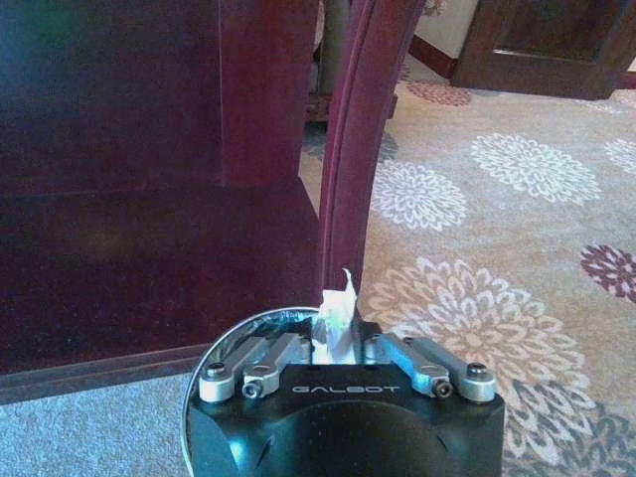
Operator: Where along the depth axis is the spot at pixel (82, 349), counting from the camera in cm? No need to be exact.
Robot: Depth: 58 centimeters.
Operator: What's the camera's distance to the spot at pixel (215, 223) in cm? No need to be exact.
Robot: 81 centimeters from the camera.
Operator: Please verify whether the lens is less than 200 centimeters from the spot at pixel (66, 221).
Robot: Yes
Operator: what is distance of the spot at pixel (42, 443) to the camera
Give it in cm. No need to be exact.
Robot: The camera is 54 centimeters from the spot at pixel (42, 443).
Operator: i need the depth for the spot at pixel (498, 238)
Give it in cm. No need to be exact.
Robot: The camera is 100 centimeters from the spot at pixel (498, 238).
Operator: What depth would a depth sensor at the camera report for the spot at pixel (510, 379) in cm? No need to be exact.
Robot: Looks like 70 centimeters.
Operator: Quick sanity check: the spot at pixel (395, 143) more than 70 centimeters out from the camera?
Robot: Yes
